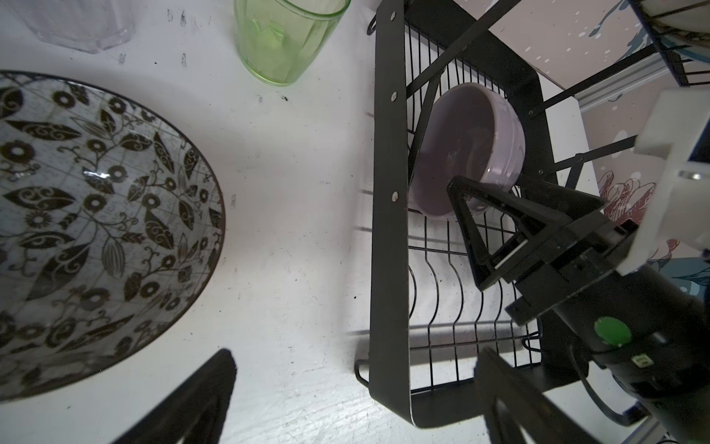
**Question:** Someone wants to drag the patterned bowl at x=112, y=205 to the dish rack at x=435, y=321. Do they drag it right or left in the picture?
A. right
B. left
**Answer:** A

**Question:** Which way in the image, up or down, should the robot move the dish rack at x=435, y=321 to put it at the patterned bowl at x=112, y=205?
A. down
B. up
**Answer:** B

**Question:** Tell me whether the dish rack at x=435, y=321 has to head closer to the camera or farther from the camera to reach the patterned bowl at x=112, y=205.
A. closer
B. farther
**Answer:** A

